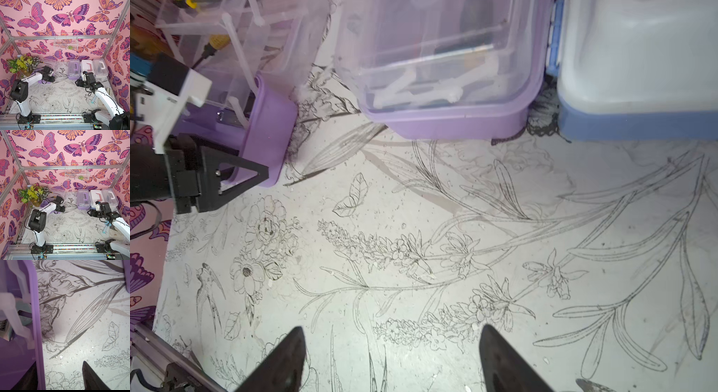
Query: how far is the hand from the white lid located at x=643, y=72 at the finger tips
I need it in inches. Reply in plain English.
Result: Distance from the fingertips to the white lid located at x=643, y=72: 7.1 in.
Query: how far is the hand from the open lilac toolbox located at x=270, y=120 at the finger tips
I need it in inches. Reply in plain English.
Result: Distance from the fingertips to the open lilac toolbox located at x=270, y=120: 14.3 in.
